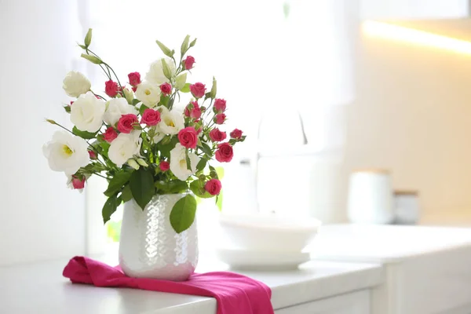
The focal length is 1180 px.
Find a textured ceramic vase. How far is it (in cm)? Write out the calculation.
Location: (156, 242)
Edges: (131, 199), (179, 280)
Size in pixels = sqrt((179 - 131)**2 + (280 - 199)**2) = 94 px
True size ~ 16.9 cm
Distance = focal length * true size / size in pixels = 1180 * 16.9 / 94 = 212.1 cm
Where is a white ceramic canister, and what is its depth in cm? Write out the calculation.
Location: (370, 197)
Edges: (369, 169), (372, 223)
Size in pixels = sqrt((372 - 369)**2 + (223 - 169)**2) = 54 px
True size ~ 15.9 cm
Distance = focal length * true size / size in pixels = 1180 * 15.9 / 54 = 347.4 cm
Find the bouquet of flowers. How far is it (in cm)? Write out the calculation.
Location: (144, 134)
Edges: (46, 120), (231, 150)
Size in pixels = sqrt((231 - 46)**2 + (150 - 120)**2) = 187 px
True size ~ 33.3 cm
Distance = focal length * true size / size in pixels = 1180 * 33.3 / 187 = 210.1 cm
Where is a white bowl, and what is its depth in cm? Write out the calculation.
Location: (269, 232)
Edges: (222, 230), (315, 235)
Size in pixels = sqrt((315 - 222)**2 + (235 - 230)**2) = 93 px
True size ~ 18.7 cm
Distance = focal length * true size / size in pixels = 1180 * 18.7 / 93 = 237.3 cm
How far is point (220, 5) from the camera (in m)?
3.06
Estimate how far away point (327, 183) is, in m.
3.52
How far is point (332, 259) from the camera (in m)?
2.55
